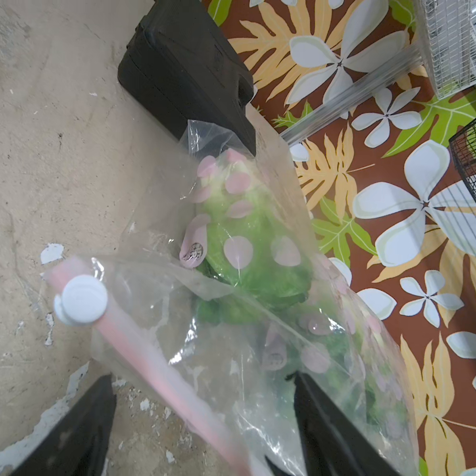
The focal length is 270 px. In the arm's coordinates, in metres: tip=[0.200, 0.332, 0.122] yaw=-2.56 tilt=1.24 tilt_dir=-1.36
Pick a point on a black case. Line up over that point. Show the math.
Black case: at (187, 74)
Going straight down, the gripper lands at: (67, 408)
Error right in the image ≈ 0.011 m
Error up in the image ≈ 0.287 m
Image right, in the arm's axes = (cos(yaw), sin(yaw)) = (cos(-2.56), sin(-2.56)) = (-0.836, -0.549)
Image up, in the arm's axes = (-sin(yaw), cos(yaw)) = (0.549, -0.836)
Move = error right × image right + error up × image up = 0.011 × (-0.836, -0.549) + 0.287 × (0.549, -0.836) = (0.148, -0.246) m
New position = tip + move = (0.200, 0.332) + (0.148, -0.246) = (0.348, 0.086) m
Distance to move = √(0.148² + (-0.246)²) = 0.287 m
Already lined up (within 0.02 m)? 0.287 ≥ 0.02, so no
